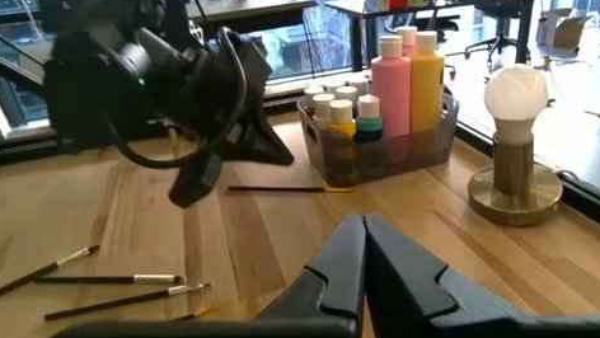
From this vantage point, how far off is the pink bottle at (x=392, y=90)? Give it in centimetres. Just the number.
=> 50.6
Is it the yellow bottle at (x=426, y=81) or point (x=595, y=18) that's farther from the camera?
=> point (x=595, y=18)
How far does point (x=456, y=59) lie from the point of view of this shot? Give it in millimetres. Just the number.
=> 3552
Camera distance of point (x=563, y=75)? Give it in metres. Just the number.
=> 3.276
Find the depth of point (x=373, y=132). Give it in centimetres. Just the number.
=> 50.0
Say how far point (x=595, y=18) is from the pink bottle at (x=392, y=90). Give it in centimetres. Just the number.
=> 482.0
